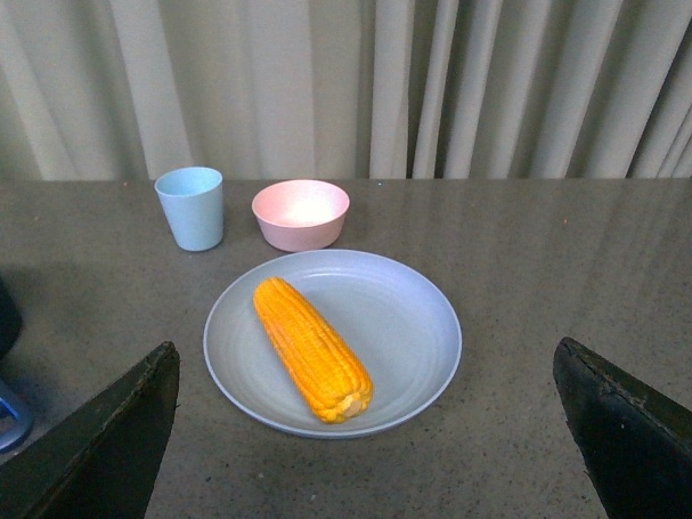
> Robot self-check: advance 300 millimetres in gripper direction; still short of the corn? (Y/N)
N
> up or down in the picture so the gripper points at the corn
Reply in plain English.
For pointing at the corn, the required shift in the wrist image is down.
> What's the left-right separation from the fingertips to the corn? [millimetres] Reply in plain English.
The off-center distance of the corn from the gripper centerline is 8 millimetres left.
